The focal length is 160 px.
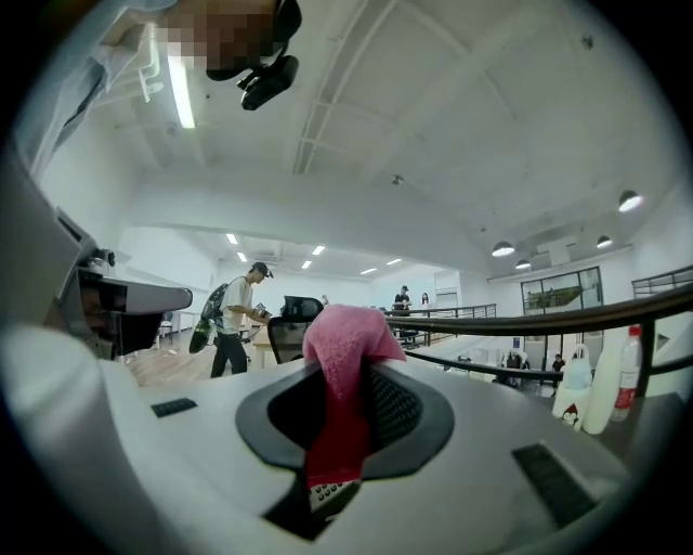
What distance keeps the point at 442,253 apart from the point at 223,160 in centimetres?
530.1

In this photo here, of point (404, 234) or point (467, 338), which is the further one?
point (467, 338)

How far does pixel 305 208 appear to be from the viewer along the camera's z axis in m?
2.67

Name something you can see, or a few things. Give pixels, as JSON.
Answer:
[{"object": "pink cloth", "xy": [344, 373]}]

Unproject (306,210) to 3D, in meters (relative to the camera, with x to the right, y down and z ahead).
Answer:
(-0.713, -1.112, 2.683)

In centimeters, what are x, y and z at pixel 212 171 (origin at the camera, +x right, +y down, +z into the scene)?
(-230.1, -175.5, 202.5)

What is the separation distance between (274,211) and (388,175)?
2.29 meters

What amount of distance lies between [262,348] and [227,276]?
552.9 centimetres

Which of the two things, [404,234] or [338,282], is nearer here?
[404,234]

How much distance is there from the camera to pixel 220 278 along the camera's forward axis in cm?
517.2

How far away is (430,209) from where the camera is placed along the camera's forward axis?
3.89 metres

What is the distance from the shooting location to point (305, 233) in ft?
8.77

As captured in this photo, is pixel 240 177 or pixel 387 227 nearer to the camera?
pixel 240 177

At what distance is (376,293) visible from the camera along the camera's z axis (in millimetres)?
6490

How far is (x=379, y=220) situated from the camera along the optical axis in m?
3.25

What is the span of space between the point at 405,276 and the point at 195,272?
23.801ft

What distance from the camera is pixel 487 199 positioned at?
310.5 cm

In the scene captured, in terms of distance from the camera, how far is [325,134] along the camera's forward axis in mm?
2078
